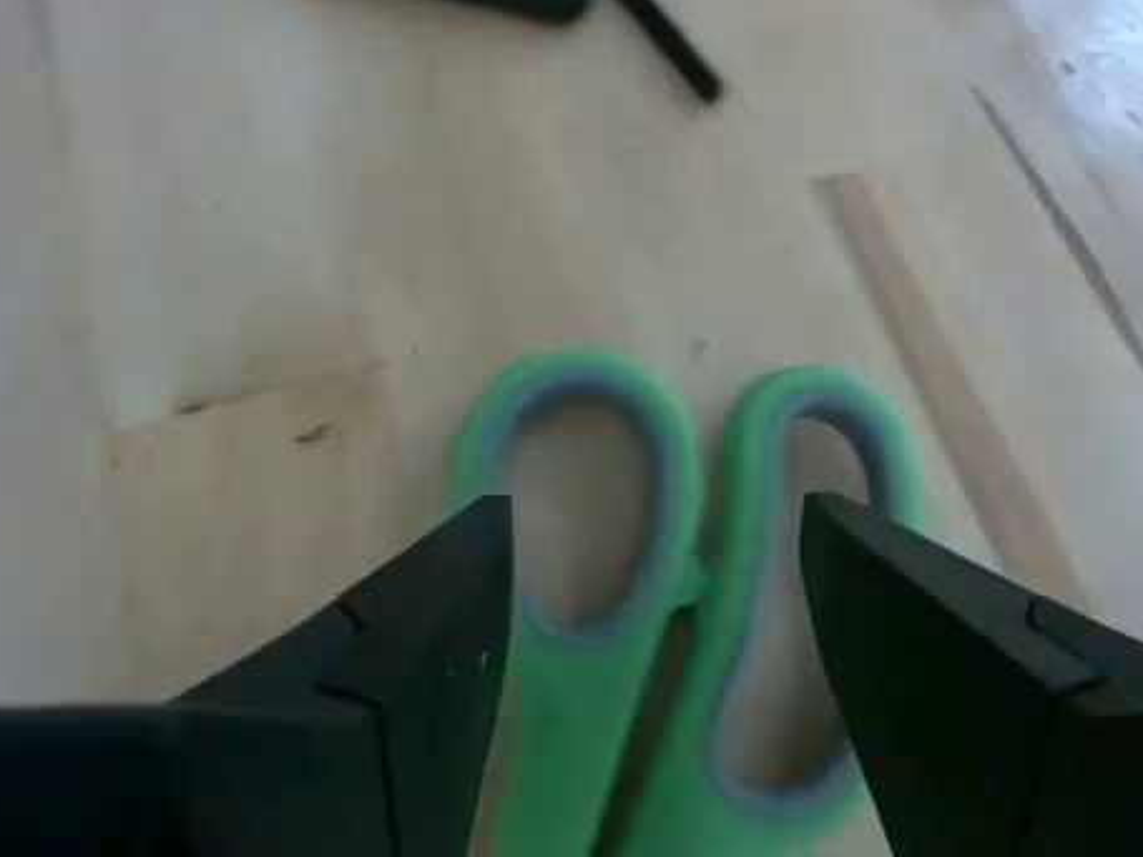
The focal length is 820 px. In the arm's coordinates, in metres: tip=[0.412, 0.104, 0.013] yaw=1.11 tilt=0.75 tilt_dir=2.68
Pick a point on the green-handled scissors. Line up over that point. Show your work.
Green-handled scissors: pixel (654, 556)
Where the gripper would land: (668, 564)
Gap right in the image: about -0.002 m
Gap up in the image: about 0.001 m
Image right, in the arm's axes = (cos(yaw), sin(yaw)) = (cos(1.11), sin(1.11)) = (0.445, 0.896)
Image up, in the arm's axes = (-sin(yaw), cos(yaw)) = (-0.896, 0.445)
Move = gap right * image right + gap up * image up = -0.002 * (0.445, 0.896) + 0.001 * (-0.896, 0.445) = (-0.002, -0.001) m
Target = tip + move = (0.412, 0.104) + (-0.002, -0.001) = (0.410, 0.103) m
Length of the move = sqrt((-0.002)^2 + (-0.001)^2) = 0.002 m
Lined up to begin with (within 0.02 m)? 0.002 < 0.02, so yes
